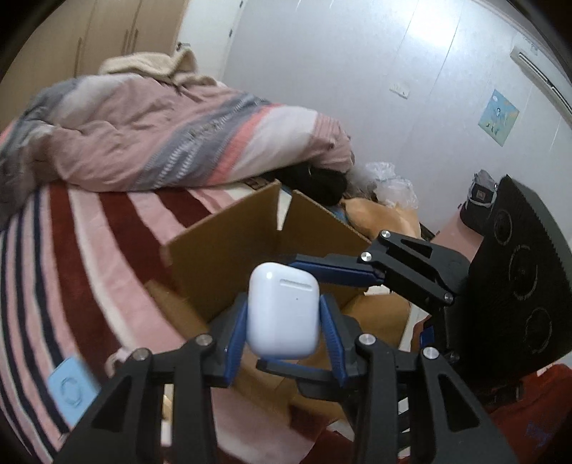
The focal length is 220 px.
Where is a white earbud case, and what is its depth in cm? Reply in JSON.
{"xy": [282, 321], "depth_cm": 9.3}
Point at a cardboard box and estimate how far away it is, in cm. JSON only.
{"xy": [211, 260], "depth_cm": 20.3}
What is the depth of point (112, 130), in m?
0.384
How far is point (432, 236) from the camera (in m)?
1.689
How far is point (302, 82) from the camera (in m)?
1.758
